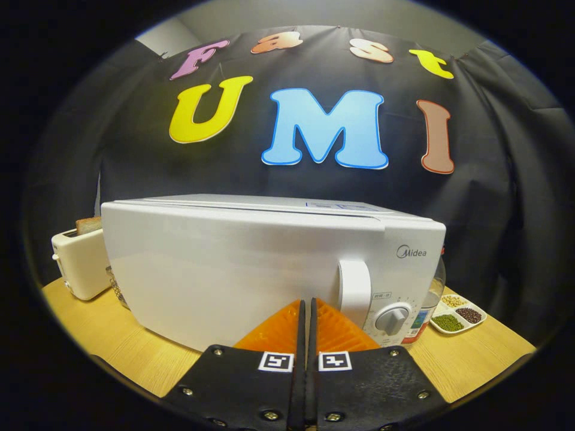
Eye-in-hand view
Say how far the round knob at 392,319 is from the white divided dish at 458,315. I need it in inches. The vector from the round knob at 392,319 to the white divided dish at 458,315 has a length of 11 in.
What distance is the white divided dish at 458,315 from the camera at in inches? The white divided dish at 458,315 lies at roughly 9 in from the camera.
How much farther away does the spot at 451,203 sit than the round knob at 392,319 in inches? Subtracting the depth of the round knob at 392,319 from that of the spot at 451,203 gives 12 in.
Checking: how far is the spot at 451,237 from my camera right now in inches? Looking through the camera, the spot at 451,237 is about 18 in away.
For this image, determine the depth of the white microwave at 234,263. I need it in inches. The image puts the white microwave at 234,263 at a depth of 6 in.
